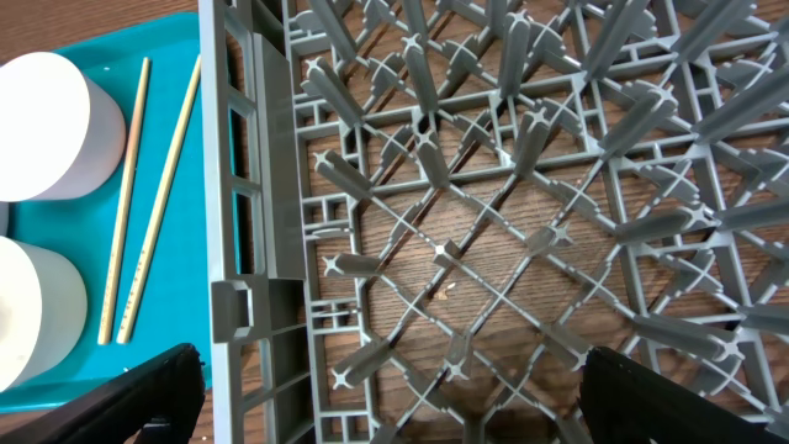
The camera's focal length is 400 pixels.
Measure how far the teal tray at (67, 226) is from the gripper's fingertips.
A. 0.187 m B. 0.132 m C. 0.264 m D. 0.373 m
D.
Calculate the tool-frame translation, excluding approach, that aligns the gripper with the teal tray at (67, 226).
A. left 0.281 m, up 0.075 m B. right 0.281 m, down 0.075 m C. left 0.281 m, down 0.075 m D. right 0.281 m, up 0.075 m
C.
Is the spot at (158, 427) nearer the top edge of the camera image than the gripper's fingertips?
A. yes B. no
B.
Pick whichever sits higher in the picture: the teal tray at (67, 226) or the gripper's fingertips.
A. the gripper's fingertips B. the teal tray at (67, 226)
B.
